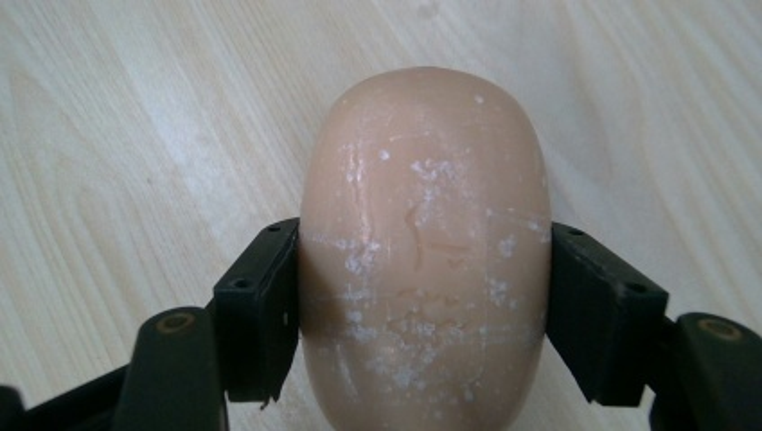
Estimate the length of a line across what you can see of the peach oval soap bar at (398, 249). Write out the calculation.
Actual size ~ 4.9 cm
Edges: (299, 249), (549, 249)
Apparent size = 549 - 299 = 250 px
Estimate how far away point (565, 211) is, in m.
0.14
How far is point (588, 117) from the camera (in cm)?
14.2
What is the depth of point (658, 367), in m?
0.07
